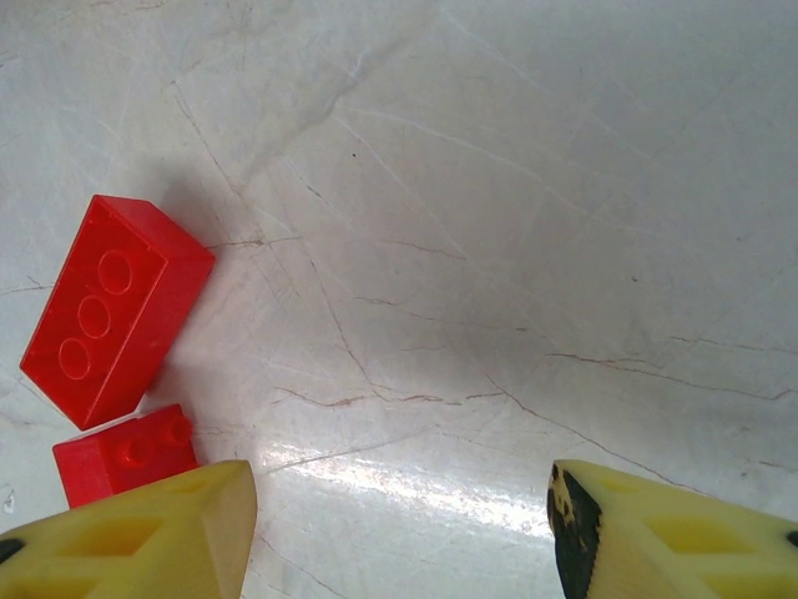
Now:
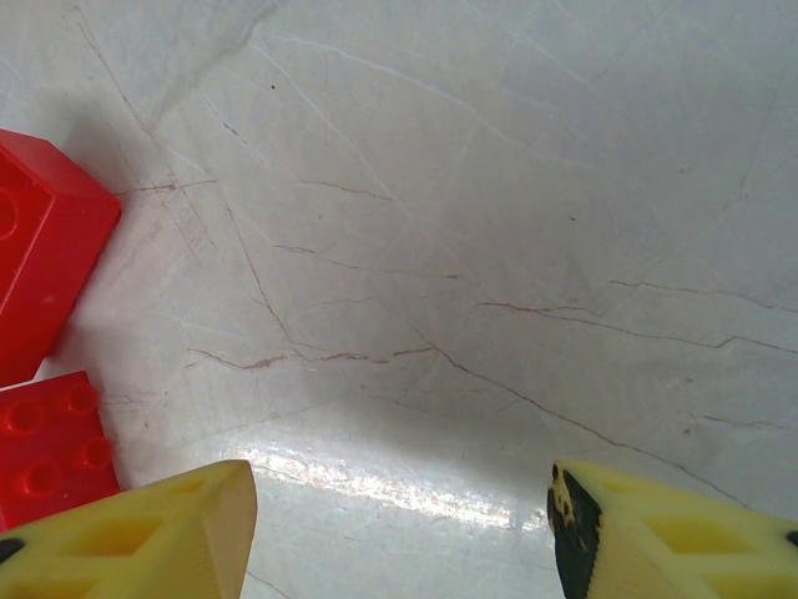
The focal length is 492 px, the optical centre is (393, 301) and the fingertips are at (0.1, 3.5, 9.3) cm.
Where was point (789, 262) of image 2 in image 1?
out of view
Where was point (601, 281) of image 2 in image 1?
[662, 337]
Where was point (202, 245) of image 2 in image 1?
[288, 295]
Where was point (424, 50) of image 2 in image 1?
[495, 125]
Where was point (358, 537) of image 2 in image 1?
[432, 560]
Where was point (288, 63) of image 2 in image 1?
[368, 133]
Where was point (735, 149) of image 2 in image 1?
[789, 219]
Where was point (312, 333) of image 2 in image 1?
[390, 377]
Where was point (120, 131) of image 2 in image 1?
[212, 192]
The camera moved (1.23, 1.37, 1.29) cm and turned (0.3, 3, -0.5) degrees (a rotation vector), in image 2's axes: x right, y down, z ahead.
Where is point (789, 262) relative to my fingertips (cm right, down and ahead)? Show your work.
Match in image 1: out of view, so can't triangulate
Estimated depth: about 9.5 cm
Right of the camera: about 7.8 cm
Down from the camera: about -0.8 cm
From the fingertips = (right, down, depth) - fingertips = (7.8, -0.8, 9.5) - (0.1, 3.5, 9.3) = (7.7, -4.3, 0.2) cm
Between the fingers? no
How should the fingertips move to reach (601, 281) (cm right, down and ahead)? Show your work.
Match in image 1: (662, 337)
Lens distortion: small
With the camera's turn undone = (662, 337) rotated by (-0.3, -3, 0.5) degrees = (629, 341)
Parallax in y = 341 - 281 = 60 px
Pixels from centre = 341 - 301 = 40 px
Depth = (focal length * move down - pixels from centre * move ahead) / parallax = (492 * 1.37 - 40 * 1.29) / 60 = (674.04 - 51.6) / 60 = 622.44 / 60 = 10.4 cm
Right of the camera = (x - centre x) * depth / focal length = (601 - 393) * 10.4 / 492 = 4.4 cm
Down from the camera = (y - centre y) * depth / focal length = (281 - 301) * 10.4 / 492 = -0.4 cm
From the fingertips = (right, down, depth) - fingertips = (4.4, -0.4, 10.4) - (0.1, 3.5, 9.3) = (4.3, -3.9, 1.1) cm
Between the fingers? no
